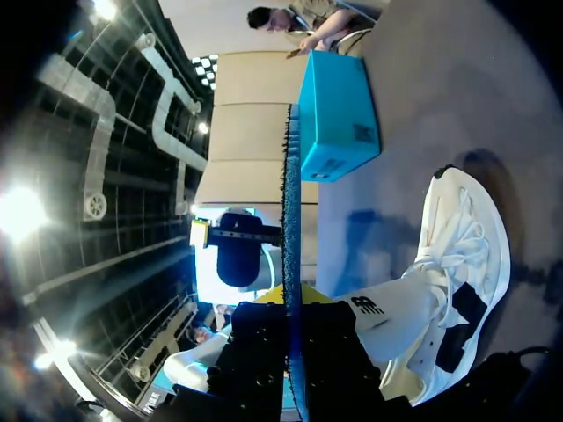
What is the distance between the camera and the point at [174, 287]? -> Approximately 5061 mm
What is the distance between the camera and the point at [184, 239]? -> Approximately 5625 mm
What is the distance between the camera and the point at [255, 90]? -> Approximately 2005 mm
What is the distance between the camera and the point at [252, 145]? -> Approximately 2174 mm
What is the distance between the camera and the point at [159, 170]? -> Approximately 4224 mm
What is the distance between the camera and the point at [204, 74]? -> Approximately 3918 mm
